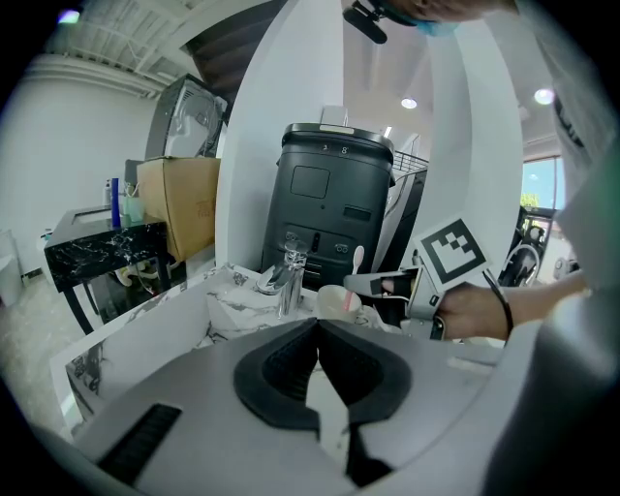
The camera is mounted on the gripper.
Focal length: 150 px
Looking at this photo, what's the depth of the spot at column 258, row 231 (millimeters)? 861 mm
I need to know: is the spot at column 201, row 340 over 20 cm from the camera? Yes
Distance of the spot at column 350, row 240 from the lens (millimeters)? 612 mm
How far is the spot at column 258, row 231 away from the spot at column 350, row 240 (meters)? 0.557 m
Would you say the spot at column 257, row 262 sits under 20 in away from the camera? No
